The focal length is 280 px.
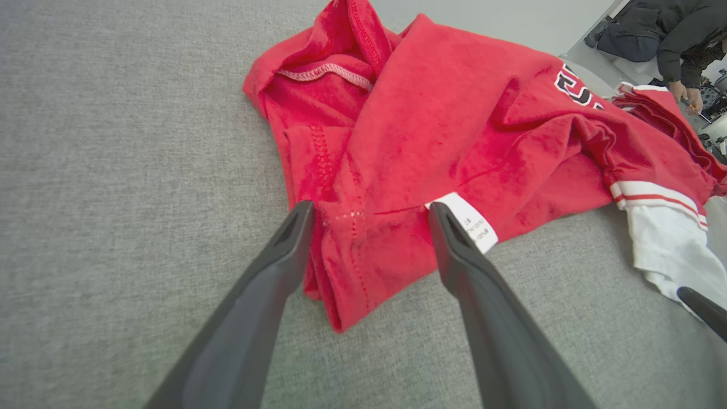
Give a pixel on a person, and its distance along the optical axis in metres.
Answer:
(664, 28), 1.767 metres

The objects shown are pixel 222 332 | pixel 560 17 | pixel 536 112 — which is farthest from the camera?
pixel 560 17

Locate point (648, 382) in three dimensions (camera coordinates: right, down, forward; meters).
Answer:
(0.171, 0.111, 0.154)

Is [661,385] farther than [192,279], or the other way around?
[661,385]

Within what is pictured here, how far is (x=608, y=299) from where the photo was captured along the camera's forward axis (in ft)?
0.553

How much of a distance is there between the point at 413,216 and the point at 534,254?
96mm

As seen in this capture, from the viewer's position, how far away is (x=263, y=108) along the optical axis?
0.132 metres

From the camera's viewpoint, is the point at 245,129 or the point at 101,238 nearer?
the point at 101,238

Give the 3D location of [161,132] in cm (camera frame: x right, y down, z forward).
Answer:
(-9.3, -3.0, 12.5)

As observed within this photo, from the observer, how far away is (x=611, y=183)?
0.643 ft

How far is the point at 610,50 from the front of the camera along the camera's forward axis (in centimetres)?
201.8

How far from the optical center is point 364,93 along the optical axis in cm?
17.4

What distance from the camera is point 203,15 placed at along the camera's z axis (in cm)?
18.4

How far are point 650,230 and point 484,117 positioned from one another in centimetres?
15.7

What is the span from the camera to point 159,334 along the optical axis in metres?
0.089

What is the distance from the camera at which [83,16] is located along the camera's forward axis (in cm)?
14.9

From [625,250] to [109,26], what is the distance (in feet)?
1.219
